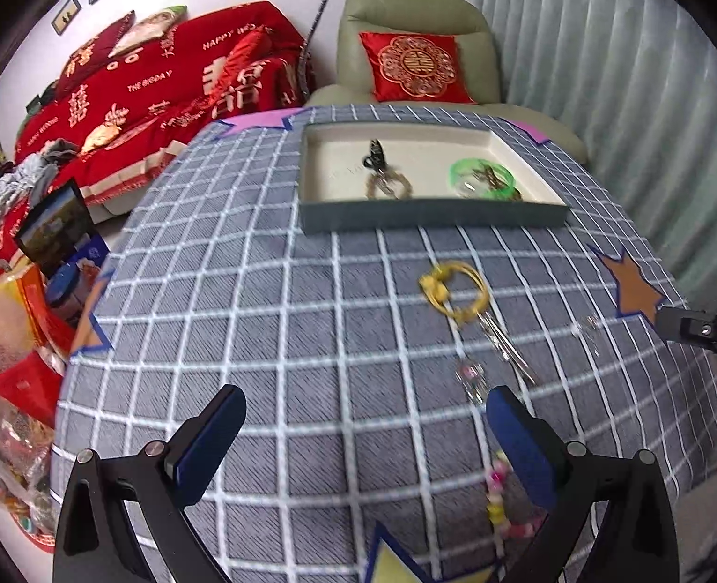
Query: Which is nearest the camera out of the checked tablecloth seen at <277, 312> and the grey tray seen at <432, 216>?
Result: the checked tablecloth
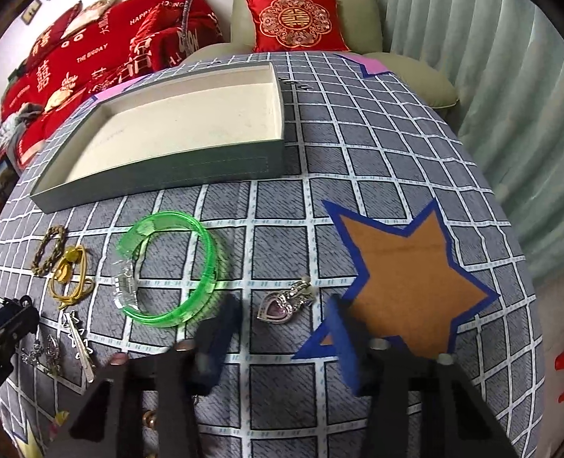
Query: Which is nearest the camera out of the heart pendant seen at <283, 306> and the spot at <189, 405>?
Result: the spot at <189, 405>
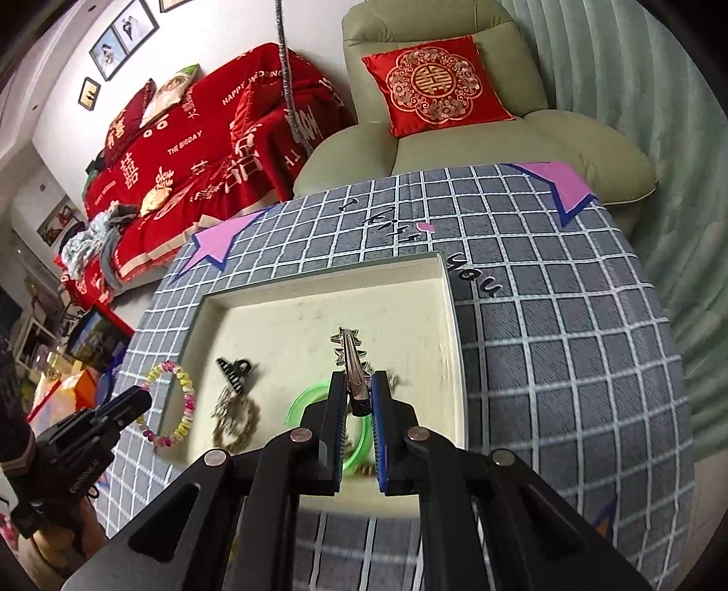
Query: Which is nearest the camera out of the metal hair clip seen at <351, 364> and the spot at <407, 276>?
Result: the metal hair clip seen at <351, 364>
